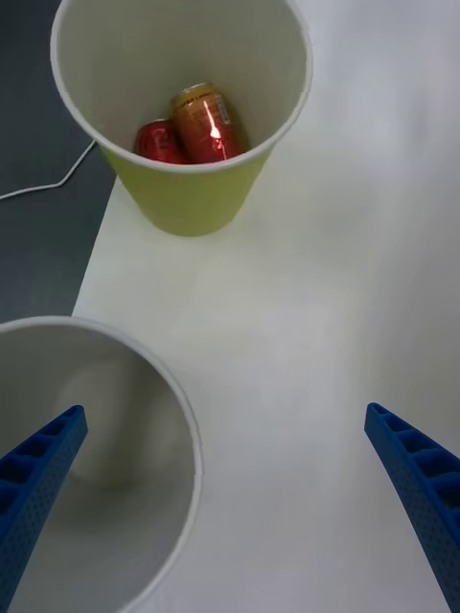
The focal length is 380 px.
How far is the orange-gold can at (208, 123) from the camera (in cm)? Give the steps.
Physical size ≈ 6.9 cm
Edge pixels: (178, 137), (231, 113)
Apparent size = √((231 - 178)² + (137 - 113)²) = 58 px
Distance from the camera = focal length × physical size / apparent size = 380 × 6.9 / 58 = 45.2 cm
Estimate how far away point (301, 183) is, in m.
0.54
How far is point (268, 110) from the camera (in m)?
0.40
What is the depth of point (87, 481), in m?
0.44
